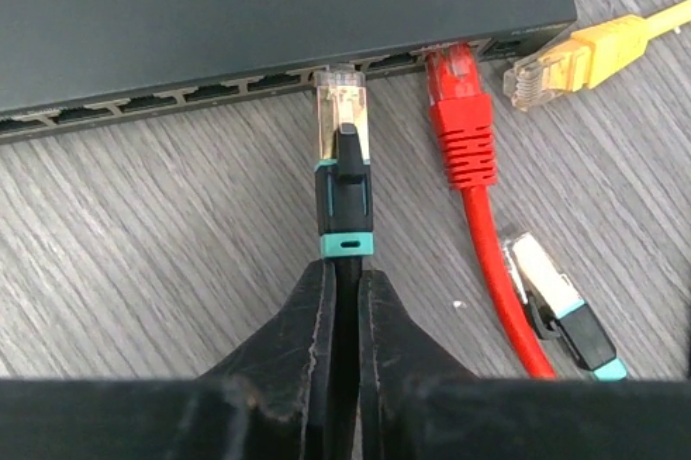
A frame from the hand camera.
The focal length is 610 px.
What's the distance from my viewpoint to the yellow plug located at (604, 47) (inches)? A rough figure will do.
6 inches
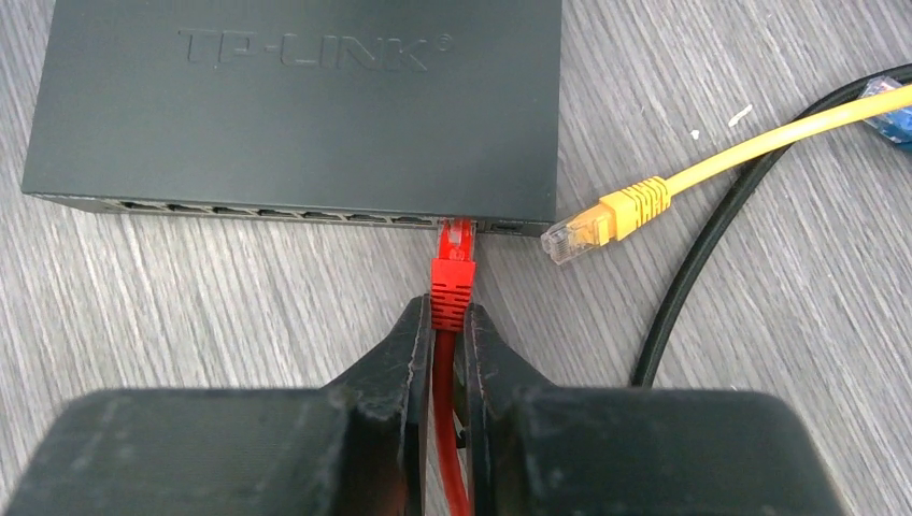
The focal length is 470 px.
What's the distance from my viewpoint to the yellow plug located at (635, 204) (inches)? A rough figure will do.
6 inches
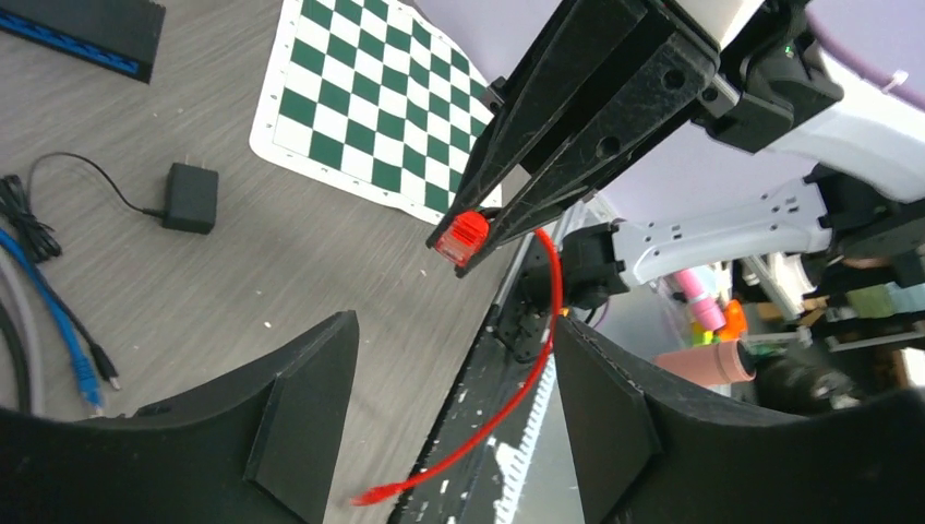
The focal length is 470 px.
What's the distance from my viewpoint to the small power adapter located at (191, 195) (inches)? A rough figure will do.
15 inches
